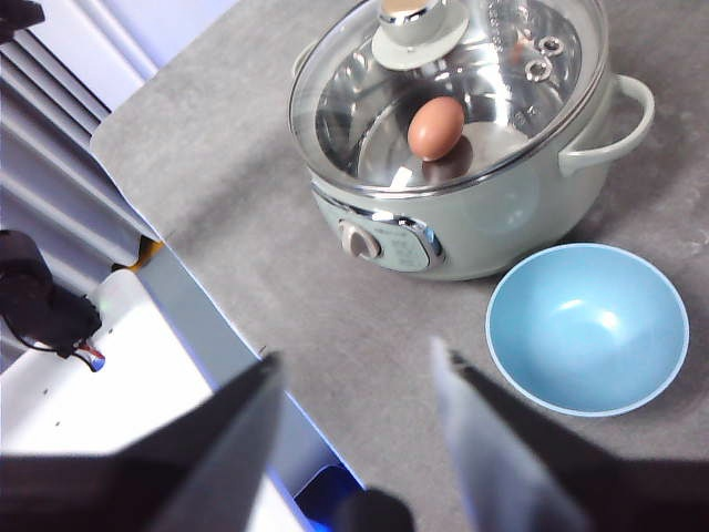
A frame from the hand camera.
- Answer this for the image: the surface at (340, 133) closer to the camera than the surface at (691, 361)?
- No.
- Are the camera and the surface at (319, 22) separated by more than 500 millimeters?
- Yes.
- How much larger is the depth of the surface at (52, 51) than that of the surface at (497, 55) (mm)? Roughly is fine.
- 818 millimeters.
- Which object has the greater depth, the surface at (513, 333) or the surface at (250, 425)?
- The surface at (513, 333).
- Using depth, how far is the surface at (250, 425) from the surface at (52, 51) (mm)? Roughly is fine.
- 1471 millimeters.
